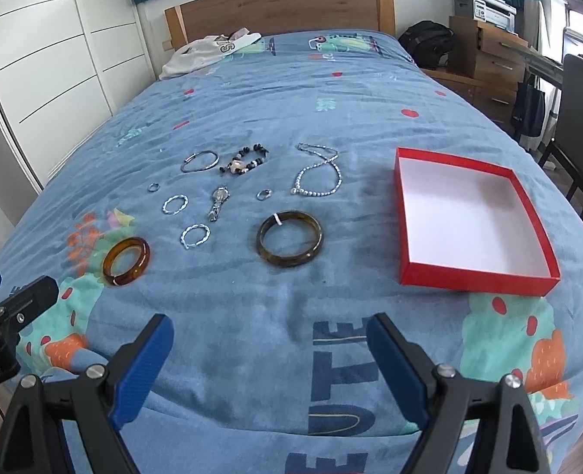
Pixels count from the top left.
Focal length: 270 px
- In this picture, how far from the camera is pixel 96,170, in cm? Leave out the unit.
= 49.6
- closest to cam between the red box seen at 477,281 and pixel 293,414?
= pixel 293,414
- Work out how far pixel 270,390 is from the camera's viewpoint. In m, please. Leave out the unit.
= 0.195
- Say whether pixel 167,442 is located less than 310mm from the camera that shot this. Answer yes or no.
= yes
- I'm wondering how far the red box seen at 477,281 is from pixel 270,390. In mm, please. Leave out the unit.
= 217
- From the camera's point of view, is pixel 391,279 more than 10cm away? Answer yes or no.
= yes
